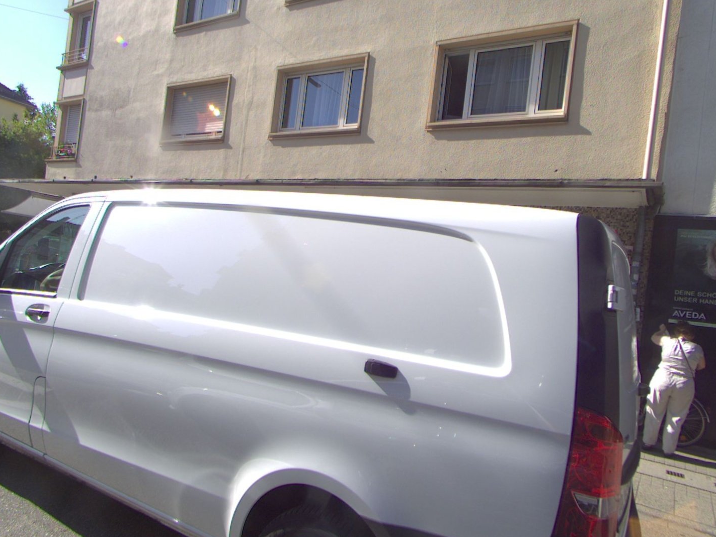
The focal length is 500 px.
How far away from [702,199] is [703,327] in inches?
63.0

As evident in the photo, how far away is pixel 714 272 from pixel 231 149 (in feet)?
30.6

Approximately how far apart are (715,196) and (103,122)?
14393mm

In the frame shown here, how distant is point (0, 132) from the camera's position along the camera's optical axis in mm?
41670

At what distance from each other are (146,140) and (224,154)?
9.76ft

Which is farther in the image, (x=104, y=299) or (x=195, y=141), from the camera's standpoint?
(x=195, y=141)

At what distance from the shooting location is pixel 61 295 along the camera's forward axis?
9.47 feet

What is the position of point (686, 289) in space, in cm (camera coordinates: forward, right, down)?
(627, 423, 26)

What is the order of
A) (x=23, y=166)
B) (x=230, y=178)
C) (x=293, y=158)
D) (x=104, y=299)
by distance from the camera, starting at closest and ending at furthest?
(x=104, y=299), (x=293, y=158), (x=230, y=178), (x=23, y=166)

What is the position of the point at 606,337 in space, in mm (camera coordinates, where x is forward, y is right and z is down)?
(1294, 660, 176)

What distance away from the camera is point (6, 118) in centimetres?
4205

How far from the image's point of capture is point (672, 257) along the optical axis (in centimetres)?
638

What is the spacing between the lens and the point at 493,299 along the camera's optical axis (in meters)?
1.70

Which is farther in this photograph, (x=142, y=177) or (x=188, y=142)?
(x=142, y=177)

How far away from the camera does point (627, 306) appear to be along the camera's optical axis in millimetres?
1476

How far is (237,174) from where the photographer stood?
11086 millimetres

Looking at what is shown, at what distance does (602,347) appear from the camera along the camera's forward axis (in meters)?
1.45

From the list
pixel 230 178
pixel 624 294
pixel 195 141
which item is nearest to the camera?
pixel 624 294

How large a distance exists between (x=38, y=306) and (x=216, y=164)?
9013 millimetres

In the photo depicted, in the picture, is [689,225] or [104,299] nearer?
[104,299]

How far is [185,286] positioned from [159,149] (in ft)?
37.5

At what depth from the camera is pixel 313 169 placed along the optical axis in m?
9.90

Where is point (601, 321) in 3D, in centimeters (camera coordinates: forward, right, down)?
(147, 73, 15)
